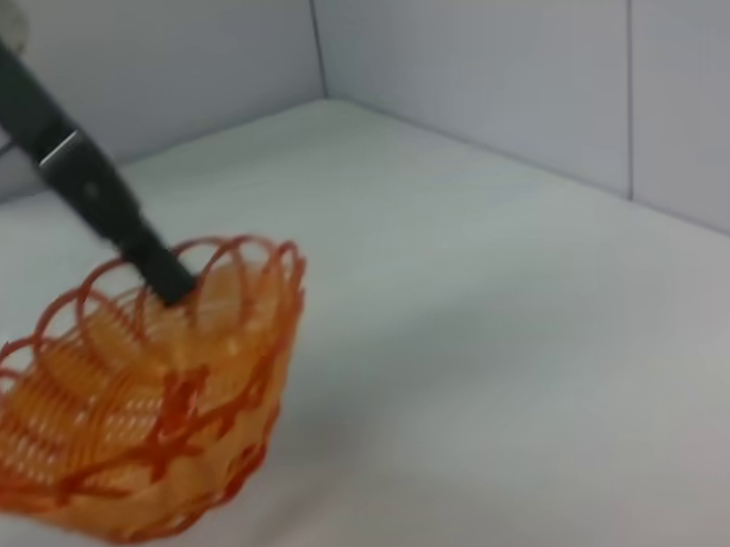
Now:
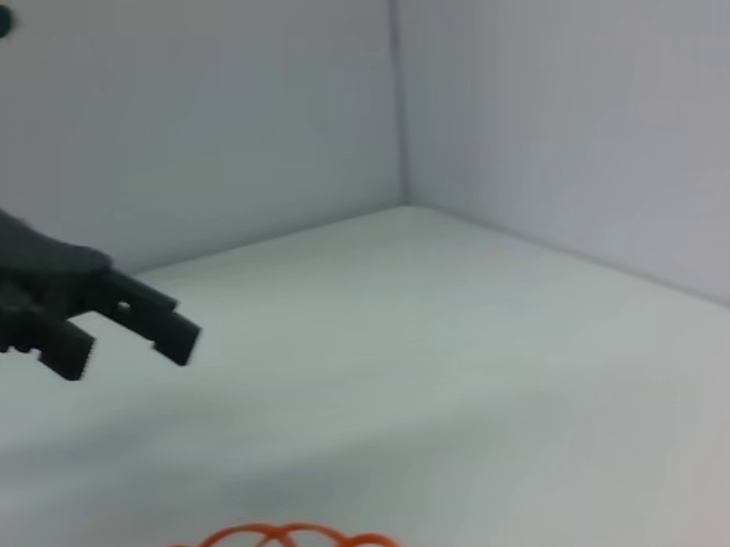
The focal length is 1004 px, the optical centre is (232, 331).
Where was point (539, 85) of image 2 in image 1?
out of view
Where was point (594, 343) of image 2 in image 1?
[490, 243]
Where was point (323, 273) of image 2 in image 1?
[238, 178]
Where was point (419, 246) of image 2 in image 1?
[335, 145]
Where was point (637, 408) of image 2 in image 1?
[521, 310]
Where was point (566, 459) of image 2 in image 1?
[447, 367]
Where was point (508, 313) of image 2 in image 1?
[412, 214]
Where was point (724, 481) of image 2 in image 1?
[592, 382]
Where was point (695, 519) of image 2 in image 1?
[560, 423]
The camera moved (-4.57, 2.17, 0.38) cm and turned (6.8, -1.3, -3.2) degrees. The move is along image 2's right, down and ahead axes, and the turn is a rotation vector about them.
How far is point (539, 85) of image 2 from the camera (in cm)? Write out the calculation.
In image 1: out of view, so can't triangulate
Depth ≈ 74.8 cm
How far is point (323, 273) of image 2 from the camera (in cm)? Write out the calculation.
In image 1: (238, 178)
Lens distortion: small
Without the rotation = (238, 178) rotated by (-6.8, 1.3, 3.2) degrees = (266, 299)
Disparity in x = 266 − 323 = -57 px
Pixels from centre = 266 − 232 = 34 px
Depth = (focal length × move right − pixels from centre × move ahead) / disparity = (1004 × (-4.57) − 34 × 0.38) / (-57) = (-4588.28 − 12.92) / (-57) = -4601.2 / (-57) = 80.7 cm
